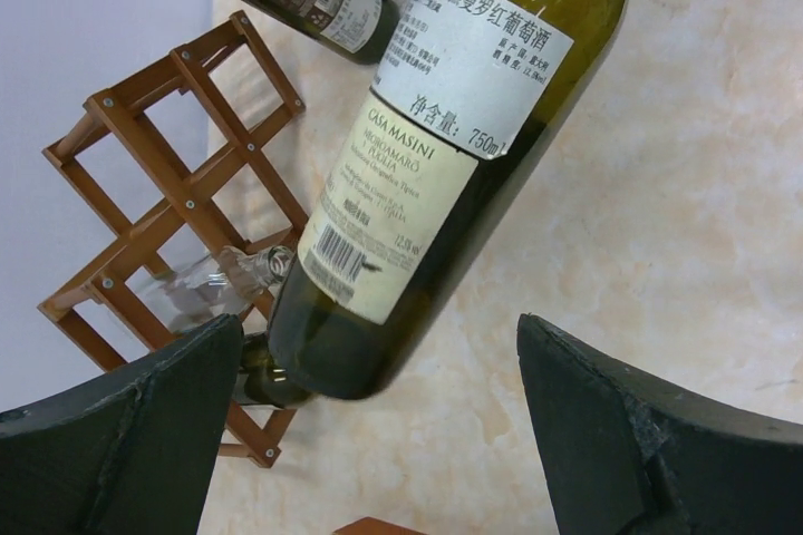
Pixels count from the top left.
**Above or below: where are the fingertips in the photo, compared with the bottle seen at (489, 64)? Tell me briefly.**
The fingertips appear below the bottle seen at (489, 64) in the photo.

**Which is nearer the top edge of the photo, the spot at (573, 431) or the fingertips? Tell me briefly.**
The fingertips are closer to the top edge than the spot at (573, 431).

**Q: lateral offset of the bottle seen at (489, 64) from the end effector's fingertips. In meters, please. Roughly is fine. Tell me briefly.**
Looks like 0.04 metres to the right.

